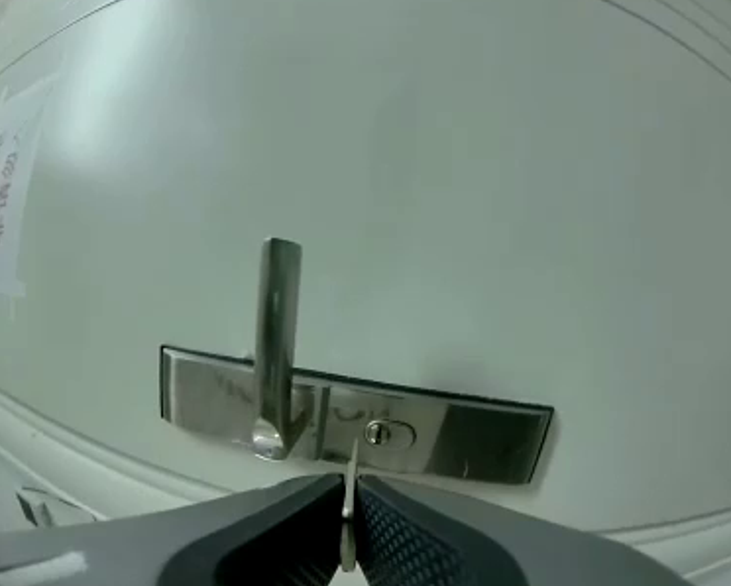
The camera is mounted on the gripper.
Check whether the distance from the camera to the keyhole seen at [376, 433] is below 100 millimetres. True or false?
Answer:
false
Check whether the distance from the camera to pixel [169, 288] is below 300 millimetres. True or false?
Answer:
true
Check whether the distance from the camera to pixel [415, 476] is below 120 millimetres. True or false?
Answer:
false
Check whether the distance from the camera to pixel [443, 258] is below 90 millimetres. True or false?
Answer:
false
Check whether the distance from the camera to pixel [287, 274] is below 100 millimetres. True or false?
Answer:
false
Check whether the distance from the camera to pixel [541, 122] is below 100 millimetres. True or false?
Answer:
false
